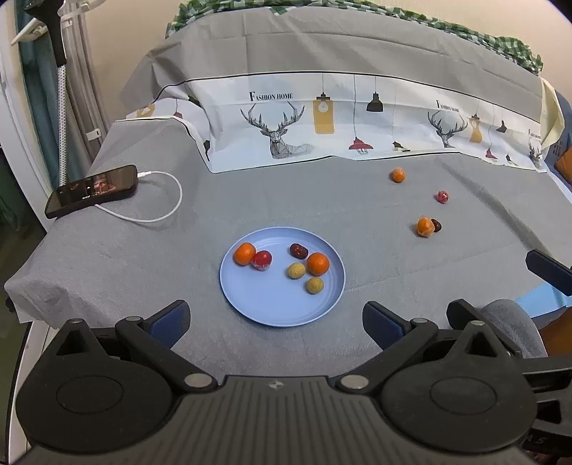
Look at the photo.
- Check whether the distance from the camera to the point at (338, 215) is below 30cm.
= no
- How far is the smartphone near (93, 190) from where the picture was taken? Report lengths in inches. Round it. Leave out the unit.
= 13
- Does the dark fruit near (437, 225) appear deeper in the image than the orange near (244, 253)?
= yes
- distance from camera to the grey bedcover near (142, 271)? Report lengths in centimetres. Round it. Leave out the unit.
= 30
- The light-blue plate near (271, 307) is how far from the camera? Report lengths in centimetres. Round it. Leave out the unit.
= 39
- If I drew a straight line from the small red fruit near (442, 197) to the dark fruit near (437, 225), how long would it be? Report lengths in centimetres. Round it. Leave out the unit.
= 12
